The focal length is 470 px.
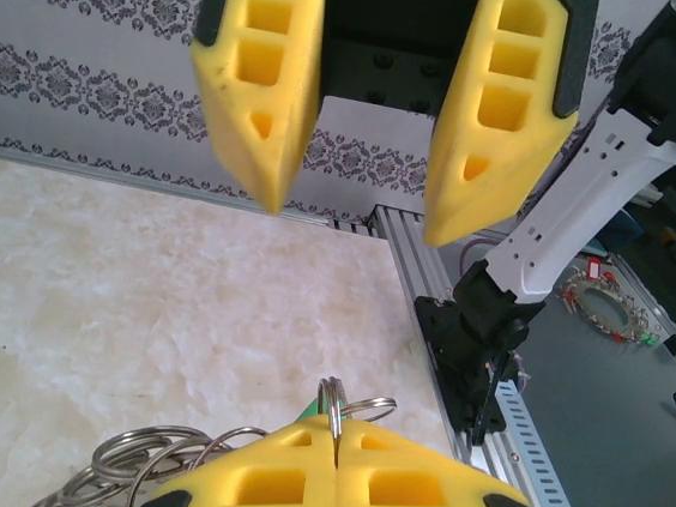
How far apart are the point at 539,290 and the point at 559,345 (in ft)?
0.902

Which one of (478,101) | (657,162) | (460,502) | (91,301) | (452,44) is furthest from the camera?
(91,301)

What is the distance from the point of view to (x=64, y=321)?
45.1 cm

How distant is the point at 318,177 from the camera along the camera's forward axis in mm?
766

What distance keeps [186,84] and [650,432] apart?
788 millimetres

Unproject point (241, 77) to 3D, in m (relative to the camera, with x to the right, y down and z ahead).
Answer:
(-0.023, -0.042, 0.114)

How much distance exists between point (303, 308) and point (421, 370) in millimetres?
162

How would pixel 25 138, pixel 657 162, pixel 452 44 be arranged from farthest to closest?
pixel 25 138, pixel 657 162, pixel 452 44

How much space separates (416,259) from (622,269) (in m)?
0.521

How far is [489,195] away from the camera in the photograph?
0.105m

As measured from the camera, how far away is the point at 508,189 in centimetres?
10.9

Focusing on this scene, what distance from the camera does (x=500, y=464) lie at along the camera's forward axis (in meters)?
0.506

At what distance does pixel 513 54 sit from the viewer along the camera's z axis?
4.30 inches

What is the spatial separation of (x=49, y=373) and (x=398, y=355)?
0.370 meters

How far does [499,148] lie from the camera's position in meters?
0.103

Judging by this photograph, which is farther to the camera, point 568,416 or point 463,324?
point 568,416

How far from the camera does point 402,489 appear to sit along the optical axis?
2.84 inches

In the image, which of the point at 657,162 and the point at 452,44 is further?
the point at 657,162

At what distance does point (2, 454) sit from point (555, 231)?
1.665 ft

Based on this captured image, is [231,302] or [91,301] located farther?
[231,302]

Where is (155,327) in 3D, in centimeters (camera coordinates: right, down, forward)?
(-18.9, 7.7, 48.3)

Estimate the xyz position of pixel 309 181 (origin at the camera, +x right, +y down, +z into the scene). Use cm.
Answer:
(-4.5, -11.5, 76.7)

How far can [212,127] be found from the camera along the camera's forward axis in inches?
4.55
